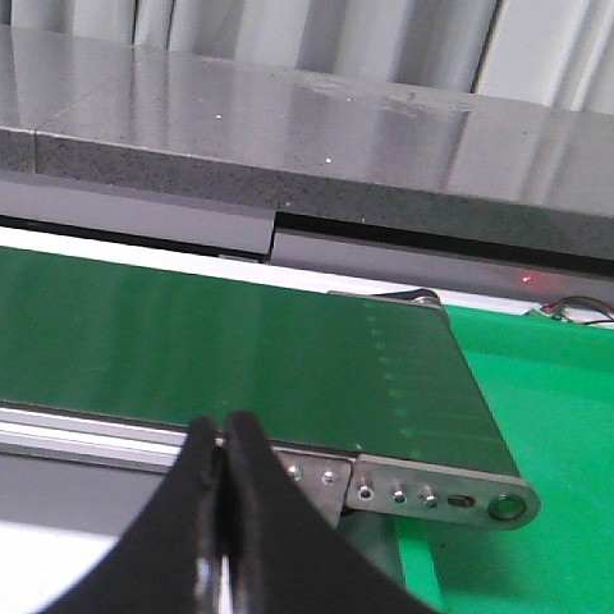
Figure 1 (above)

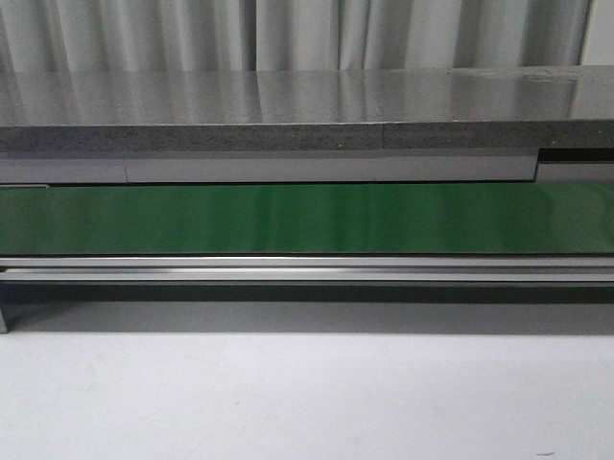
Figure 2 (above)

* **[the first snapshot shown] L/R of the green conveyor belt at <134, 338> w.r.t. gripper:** left
